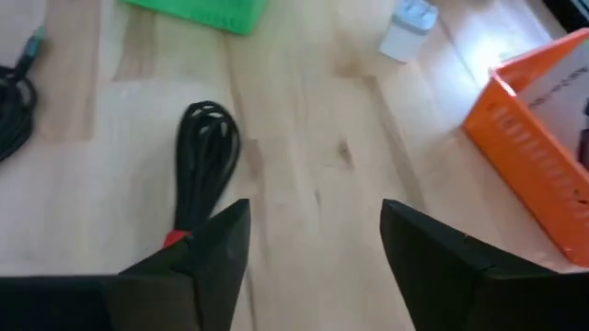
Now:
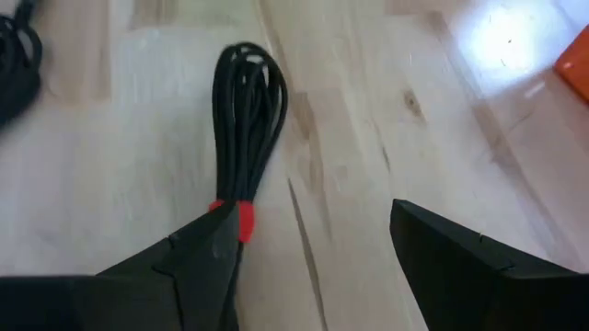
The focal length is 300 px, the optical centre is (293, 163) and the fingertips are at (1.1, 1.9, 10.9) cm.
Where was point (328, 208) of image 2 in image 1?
[267, 239]
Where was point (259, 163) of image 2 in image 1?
[212, 199]
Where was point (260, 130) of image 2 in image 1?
[216, 172]
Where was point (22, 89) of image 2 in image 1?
[18, 130]
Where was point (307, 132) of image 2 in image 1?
[256, 174]
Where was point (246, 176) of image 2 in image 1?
[198, 211]
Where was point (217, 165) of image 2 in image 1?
[177, 200]
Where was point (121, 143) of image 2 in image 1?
[98, 178]
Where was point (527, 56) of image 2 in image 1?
[441, 116]
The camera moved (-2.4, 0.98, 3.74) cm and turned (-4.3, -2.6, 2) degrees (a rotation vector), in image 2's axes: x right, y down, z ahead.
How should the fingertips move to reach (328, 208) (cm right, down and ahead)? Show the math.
Same point in image 1: (267, 239)
Lens distortion: small
With the camera's turn undone = (267, 239) rotated by (4.3, 2.6, -2) degrees = (283, 216)
Parallax in x = 283 - 328 = -45 px
Pixels from centre = 283 - 293 = -10 px
Depth = (focal length * move right - pixels from centre * move ahead) / parallax = (300 * (-2.4) - (-10) * 3.74) / (-45) = (-720 - (-37.4)) / (-45) = -682.6 / (-45) = 15.2 cm
Right of the camera = (x - centre x) * depth / focal length = (328 - 293) * 15.2 / 300 = 1.8 cm
Down from the camera = (y - centre y) * depth / focal length = (208 - 163) * 15.2 / 300 = 2.3 cm
From the fingertips = (right, down, depth) - fingertips = (1.8, 2.3, 15.2) - (1.1, 1.9, 10.9) = (0.7, 0.4, 4.3) cm
Between the fingers? no
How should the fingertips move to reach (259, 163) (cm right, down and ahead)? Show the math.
Same point in image 1: (212, 199)
Lens distortion: small
With the camera's turn undone = (212, 199) rotated by (4.3, 2.6, -2) degrees = (228, 179)
Parallax in x = 228 - 259 = -31 px
Pixels from centre = 228 - 293 = -65 px
Depth = (focal length * move right - pixels from centre * move ahead) / parallax = (300 * (-2.4) - (-65) * 3.74) / (-31) = (-720 - (-243.1)) / (-31) = -476.9 / (-31) = 15.4 cm
Right of the camera = (x - centre x) * depth / focal length = (259 - 293) * 15.4 / 300 = -1.7 cm
Down from the camera = (y - centre y) * depth / focal length = (163 - 163) * 15.4 / 300 = 0.0 cm
From the fingertips = (right, down, depth) - fingertips = (-1.7, 0.0, 15.4) - (1.1, 1.9, 10.9) = (-2.8, -1.9, 4.5) cm
Between the fingers? no
